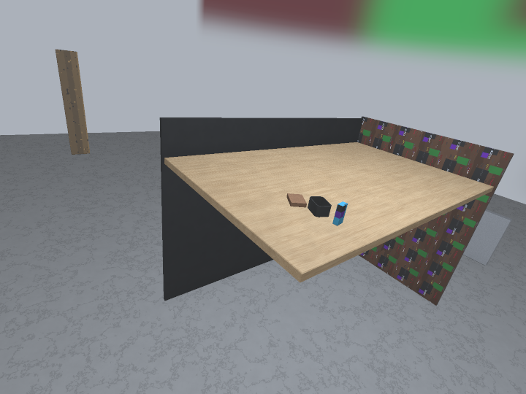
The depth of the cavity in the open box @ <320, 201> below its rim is 0.037 meters.
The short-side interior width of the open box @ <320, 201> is 0.049 meters.
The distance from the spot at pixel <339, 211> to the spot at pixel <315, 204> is 0.087 meters.
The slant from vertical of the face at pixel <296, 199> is 88 deg.
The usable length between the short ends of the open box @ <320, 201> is 0.070 meters.
